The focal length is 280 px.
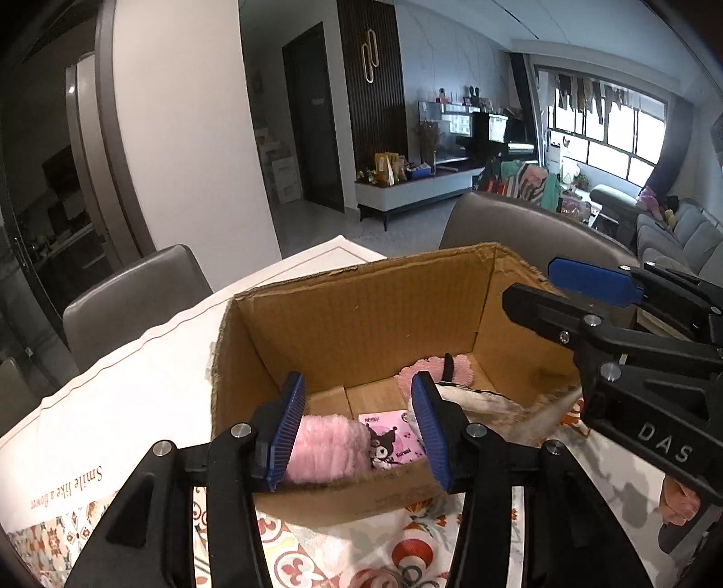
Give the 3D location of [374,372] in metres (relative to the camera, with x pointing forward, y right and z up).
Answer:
(0.278, 0.017, -0.065)

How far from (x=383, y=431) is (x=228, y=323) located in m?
0.146

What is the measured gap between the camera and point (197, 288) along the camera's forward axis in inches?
18.23

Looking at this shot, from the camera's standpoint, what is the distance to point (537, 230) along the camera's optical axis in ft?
1.161

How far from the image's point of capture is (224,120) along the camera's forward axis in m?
0.888

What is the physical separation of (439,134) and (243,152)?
230.6 cm

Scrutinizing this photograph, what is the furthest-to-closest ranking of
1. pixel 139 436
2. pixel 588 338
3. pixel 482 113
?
pixel 482 113, pixel 139 436, pixel 588 338

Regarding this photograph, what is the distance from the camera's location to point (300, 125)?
8.703ft

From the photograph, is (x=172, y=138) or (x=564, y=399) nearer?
(x=564, y=399)

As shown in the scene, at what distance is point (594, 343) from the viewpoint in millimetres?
68

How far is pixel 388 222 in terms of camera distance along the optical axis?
7.942ft

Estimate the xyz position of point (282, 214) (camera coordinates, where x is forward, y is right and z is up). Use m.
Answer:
(2.967, -0.869, 1.062)

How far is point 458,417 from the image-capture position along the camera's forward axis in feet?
0.274

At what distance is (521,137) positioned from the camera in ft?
10.440

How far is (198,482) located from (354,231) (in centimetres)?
242.4

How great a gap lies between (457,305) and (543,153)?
4852mm

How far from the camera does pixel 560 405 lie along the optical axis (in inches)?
4.45

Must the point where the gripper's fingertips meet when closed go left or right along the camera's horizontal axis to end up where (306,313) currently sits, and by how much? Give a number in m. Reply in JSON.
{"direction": "left", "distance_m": 0.040}

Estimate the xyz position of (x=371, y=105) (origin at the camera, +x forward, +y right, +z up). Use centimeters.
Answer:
(197.0, 11.6, 177.1)

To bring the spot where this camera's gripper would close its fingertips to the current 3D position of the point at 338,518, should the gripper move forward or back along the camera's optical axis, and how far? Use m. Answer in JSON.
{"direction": "forward", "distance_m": 0.021}

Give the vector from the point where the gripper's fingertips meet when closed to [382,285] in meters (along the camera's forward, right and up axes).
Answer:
(0.083, 0.019, 0.052)

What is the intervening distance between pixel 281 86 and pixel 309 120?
2.254 feet

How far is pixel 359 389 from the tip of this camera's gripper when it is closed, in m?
0.162

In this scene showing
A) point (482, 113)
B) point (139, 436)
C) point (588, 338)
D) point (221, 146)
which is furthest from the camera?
point (482, 113)

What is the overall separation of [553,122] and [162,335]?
579.6cm

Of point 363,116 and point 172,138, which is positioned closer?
point 172,138

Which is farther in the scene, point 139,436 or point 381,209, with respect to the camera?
point 381,209
